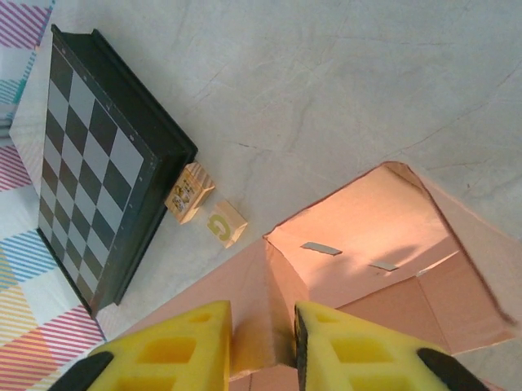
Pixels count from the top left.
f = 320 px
claw tip to the checkerboard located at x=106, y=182 distance:
28.4 cm.
lateral gap from the gripper to the small tan block located at x=227, y=224:
Left 2.8 cm.
remaining end effector advance to the small tan block located at x=227, y=224:
16.6 cm.
